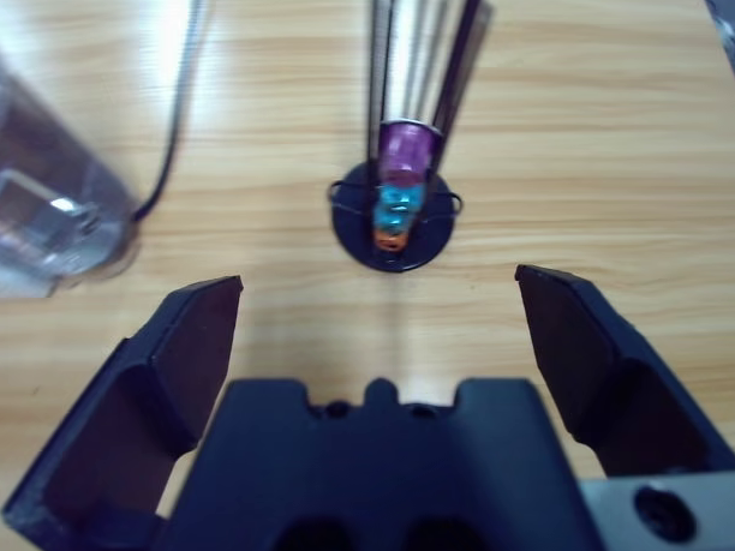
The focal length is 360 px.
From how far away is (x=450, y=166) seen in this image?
0.34 metres

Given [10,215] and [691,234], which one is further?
[691,234]

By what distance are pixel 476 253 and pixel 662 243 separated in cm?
17.5

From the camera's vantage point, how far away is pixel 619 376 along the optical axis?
0.07 metres

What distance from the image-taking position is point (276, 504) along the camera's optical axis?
4.2 cm

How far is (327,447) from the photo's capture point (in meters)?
0.05

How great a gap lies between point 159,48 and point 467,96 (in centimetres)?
31.3

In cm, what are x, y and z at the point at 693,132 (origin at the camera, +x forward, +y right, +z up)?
(35.1, 33.0, 14.5)

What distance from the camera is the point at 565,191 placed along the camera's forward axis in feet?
1.09

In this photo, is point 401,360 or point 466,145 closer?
point 401,360

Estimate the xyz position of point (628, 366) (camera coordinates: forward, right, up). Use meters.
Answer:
(0.069, 0.052, -0.018)

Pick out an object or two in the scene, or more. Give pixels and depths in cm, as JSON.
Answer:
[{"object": "capsule rack", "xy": [394, 211], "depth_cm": 22.7}]

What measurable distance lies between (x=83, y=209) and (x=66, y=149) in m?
0.04

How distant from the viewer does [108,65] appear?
36.7 cm

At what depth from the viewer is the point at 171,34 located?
0.38 metres

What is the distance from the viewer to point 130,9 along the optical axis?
389 mm

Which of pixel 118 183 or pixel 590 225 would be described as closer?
pixel 118 183

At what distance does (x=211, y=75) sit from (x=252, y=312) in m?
0.24
